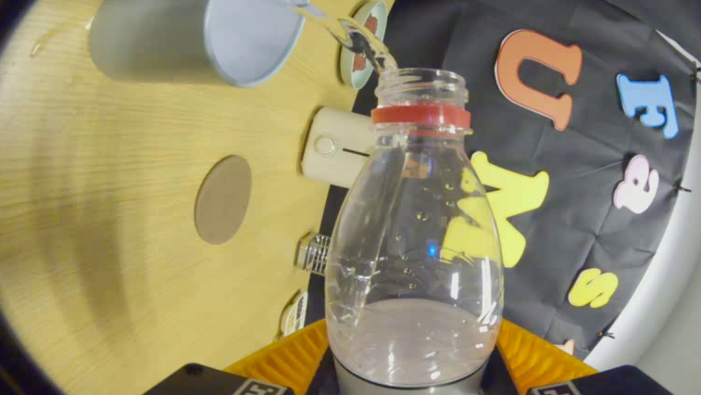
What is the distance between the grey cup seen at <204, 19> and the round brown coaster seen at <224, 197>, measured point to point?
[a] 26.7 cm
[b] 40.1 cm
a

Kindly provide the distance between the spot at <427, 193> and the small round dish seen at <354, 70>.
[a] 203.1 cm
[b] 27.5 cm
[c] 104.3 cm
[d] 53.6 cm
d

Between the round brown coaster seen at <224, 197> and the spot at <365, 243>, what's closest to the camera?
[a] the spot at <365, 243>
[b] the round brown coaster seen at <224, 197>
a

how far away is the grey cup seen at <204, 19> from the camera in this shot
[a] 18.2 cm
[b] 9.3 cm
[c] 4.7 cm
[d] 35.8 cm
b

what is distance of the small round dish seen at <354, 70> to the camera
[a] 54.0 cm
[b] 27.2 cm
a

